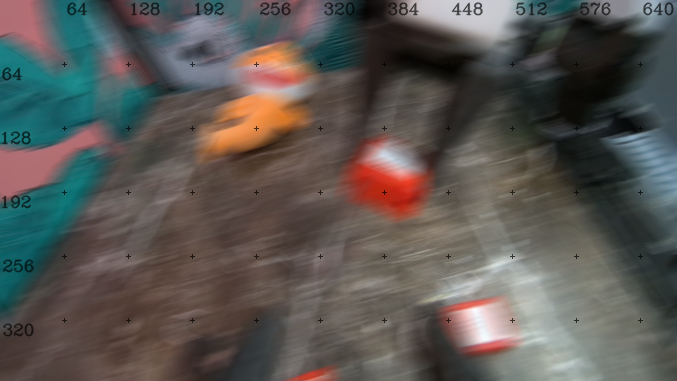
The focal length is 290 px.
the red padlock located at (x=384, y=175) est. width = 4cm
